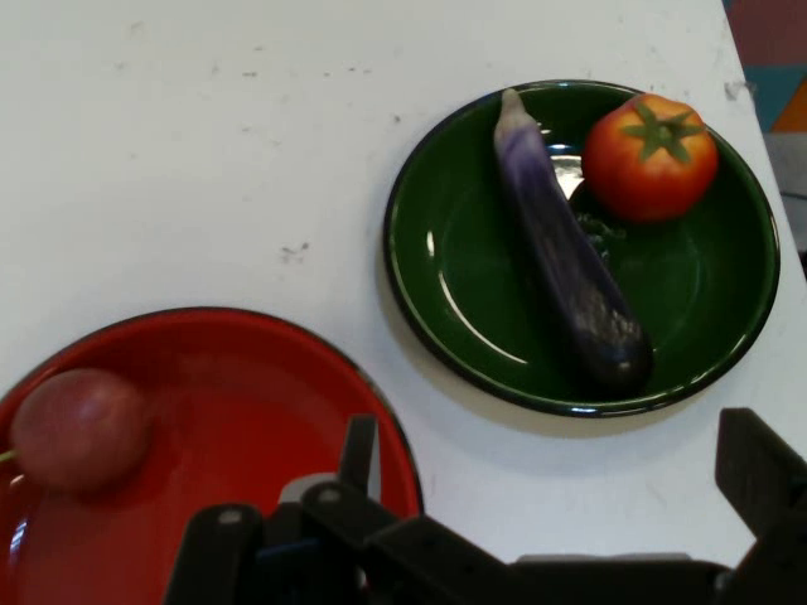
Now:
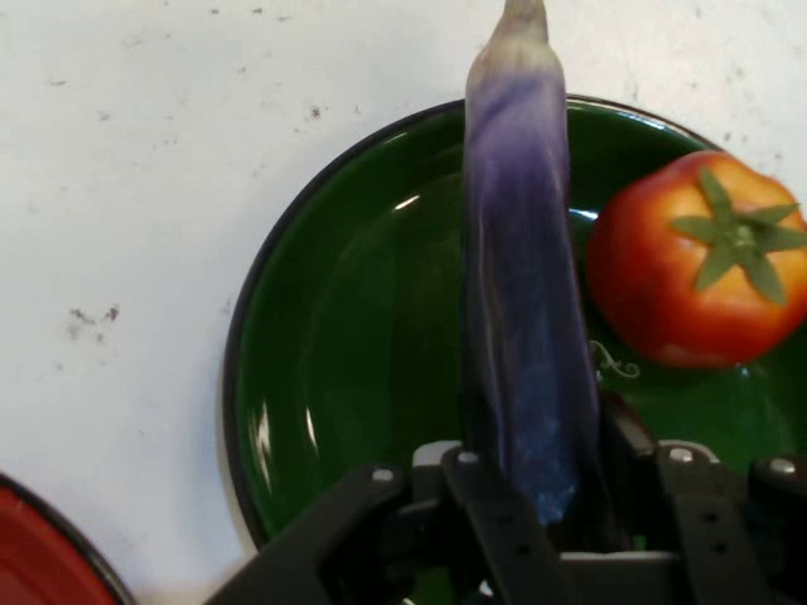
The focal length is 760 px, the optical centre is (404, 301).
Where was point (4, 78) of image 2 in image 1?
[209, 131]
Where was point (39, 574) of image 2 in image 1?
[305, 373]
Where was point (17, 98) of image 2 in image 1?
[219, 141]
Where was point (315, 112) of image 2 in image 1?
[397, 119]
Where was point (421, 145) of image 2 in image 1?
[469, 121]
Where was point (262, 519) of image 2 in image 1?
[421, 327]
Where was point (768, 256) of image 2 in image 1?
[680, 140]
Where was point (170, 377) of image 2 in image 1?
[345, 278]
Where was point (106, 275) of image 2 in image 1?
[295, 229]
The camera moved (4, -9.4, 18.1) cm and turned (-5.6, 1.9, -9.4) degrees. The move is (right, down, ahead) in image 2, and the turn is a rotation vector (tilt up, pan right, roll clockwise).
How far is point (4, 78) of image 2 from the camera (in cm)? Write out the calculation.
Same point in image 1: (209, 131)
Lens distortion: small
With the camera's turn undone = (209, 131) rotated by (5.6, -1.9, 9.4) degrees = (214, 16)
Parallax in x = 214 - 4 = 210 px
Pixels from centre = 214 - 404 = -190 px
Depth = (focal length · move right - pixels from centre · move ahead) / parallax = (760 · 4 - (-190) · 18.1) / 210 = (3040 - (-3439)) / 210 = 6479 / 210 = 30.9 cm
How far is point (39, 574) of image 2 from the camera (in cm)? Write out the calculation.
Same point in image 1: (305, 373)
Lens distortion: small
With the camera's turn undone = (305, 373) rotated by (5.6, -1.9, 9.4) degrees = (275, 280)
Parallax in y = 280 - 574 = -294 px
Pixels from centre = 280 - 301 = -21 px
Depth = (focal length · move down - pixels from centre · move ahead) / parallax = (760 · (-9.4) - (-21) · 18.1) / (-294) = (-7144 - (-380.1)) / (-294) = -6763.9 / (-294) = 23.0 cm
